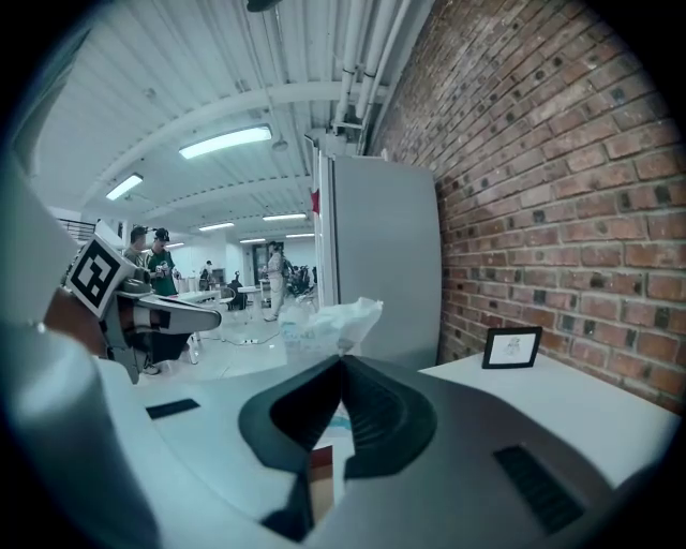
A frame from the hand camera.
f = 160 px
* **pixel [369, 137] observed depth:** 165 cm
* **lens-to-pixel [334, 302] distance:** 64 cm
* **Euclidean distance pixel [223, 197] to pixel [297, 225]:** 180 cm
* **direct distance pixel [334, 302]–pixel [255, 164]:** 302 cm
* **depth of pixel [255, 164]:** 224 cm
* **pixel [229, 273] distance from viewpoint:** 363 cm
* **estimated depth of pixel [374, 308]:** 12 cm
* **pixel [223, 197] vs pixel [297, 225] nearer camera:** pixel [223, 197]
